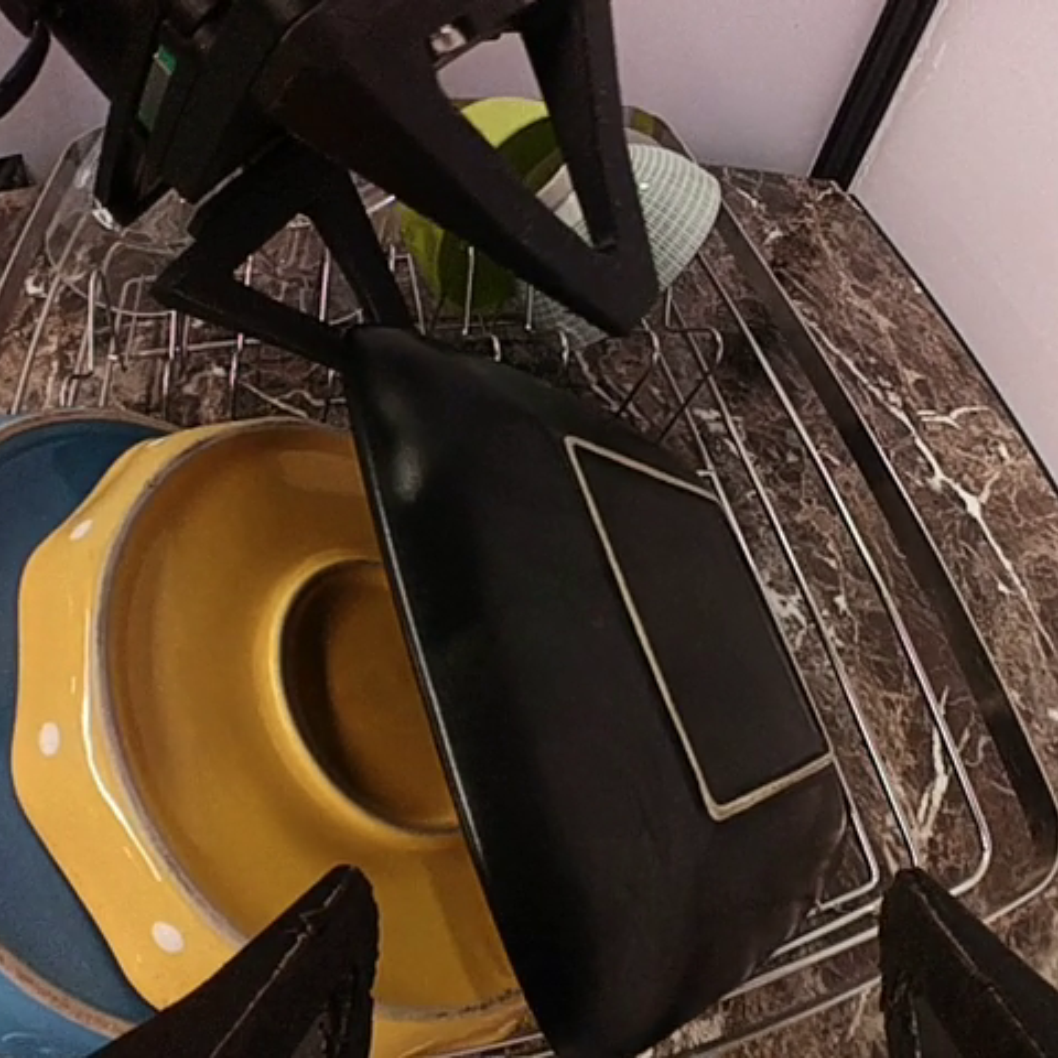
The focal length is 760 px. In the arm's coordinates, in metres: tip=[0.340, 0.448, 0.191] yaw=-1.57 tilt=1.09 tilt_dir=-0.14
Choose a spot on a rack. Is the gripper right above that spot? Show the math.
Rack: pixel (724, 375)
Going straight down, the gripper lands at: (507, 967)
Gap right in the image ≈ 0.099 m
Gap up in the image ≈ 0.309 m
Image right, in the arm's axes = (cos(yaw), sin(yaw)) = (cos(-1.57), sin(-1.57)) = (0.001, -1.000)
Image up, in the arm's axes = (-sin(yaw), cos(yaw)) = (1.000, 0.001)
Move = gap right × image right + gap up × image up = 0.099 × (0.001, -1.000) + 0.309 × (1.000, 0.001) = (0.309, -0.099) m
Goal = tip + move = (0.340, 0.448) + (0.309, -0.099) = (0.649, 0.349) m
Length of the move = √(0.309² + (-0.099)²) = 0.324 m
Lined up (within 0.02 m)? 0.324 ≥ 0.02, so no
